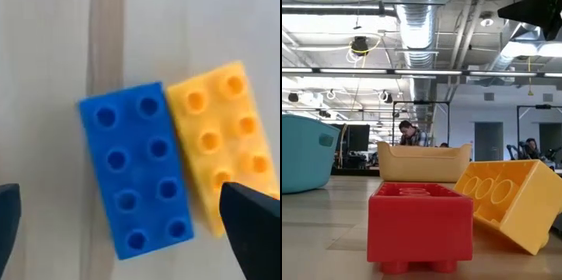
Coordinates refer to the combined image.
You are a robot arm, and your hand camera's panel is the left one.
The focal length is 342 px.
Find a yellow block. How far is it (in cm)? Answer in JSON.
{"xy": [226, 142], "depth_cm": 12.7}
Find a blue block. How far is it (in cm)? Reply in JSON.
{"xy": [135, 167], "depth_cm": 12.3}
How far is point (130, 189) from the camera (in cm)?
12.3
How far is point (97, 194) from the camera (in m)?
0.148
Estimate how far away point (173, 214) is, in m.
0.127
